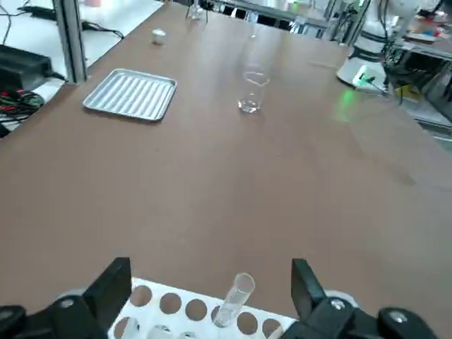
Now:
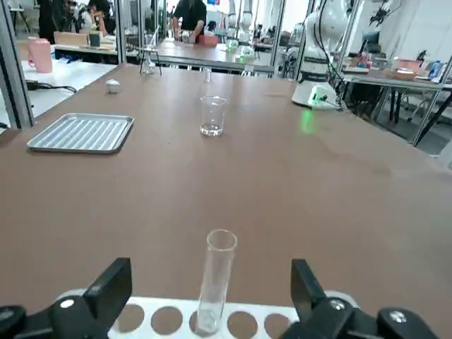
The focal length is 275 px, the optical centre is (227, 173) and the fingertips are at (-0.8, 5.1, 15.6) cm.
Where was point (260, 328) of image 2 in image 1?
[258, 329]
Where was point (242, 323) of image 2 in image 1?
[248, 321]
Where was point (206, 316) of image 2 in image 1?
[226, 313]
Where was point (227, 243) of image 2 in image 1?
[248, 287]
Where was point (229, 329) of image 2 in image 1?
[237, 324]
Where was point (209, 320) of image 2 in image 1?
[227, 316]
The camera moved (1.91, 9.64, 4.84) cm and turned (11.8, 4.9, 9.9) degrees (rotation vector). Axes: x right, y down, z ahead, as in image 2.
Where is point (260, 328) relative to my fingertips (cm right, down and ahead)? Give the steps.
Same point in image 1: (258, 329)
Lens distortion: small
With the camera's turn undone = (258, 329) rotated by (-11.8, -4.9, -9.9) degrees = (273, 405)
Parallax in y = 405 - 328 = 77 px
Pixels from centre = 405 - 173 = 232 px
Depth = (focal length * move down - pixels from centre * move ahead) / parallax = (275 * 9.64 - 232 * 4.84) / 77 = (2651 - 1122.88) / 77 = 1528.12 / 77 = 19.8 cm
Right of the camera: about 2.4 cm
Down from the camera: about 11.3 cm
From the fingertips = (right, down, depth) - fingertips = (2.4, 11.3, 19.8) - (-0.8, 5.1, 15.6) = (3.2, 6.2, 4.2) cm
Between the fingers? no
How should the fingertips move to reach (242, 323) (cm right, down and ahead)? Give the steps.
Same point in image 1: (248, 321)
Lens distortion: small
With the camera's turn undone = (248, 321) rotated by (-11.8, -4.9, -9.9) degrees = (260, 398)
Parallax in y = 398 - 323 = 75 px
Pixels from centre = 398 - 173 = 225 px
Depth = (focal length * move down - pixels from centre * move ahead) / parallax = (275 * 9.64 - 225 * 4.84) / 75 = (2651 - 1089) / 75 = 1562 / 75 = 20.8 cm
Right of the camera: about 1.2 cm
Down from the camera: about 11.5 cm
From the fingertips = (right, down, depth) - fingertips = (1.2, 11.5, 20.8) - (-0.8, 5.1, 15.6) = (2.0, 6.4, 5.2) cm
Between the fingers? no
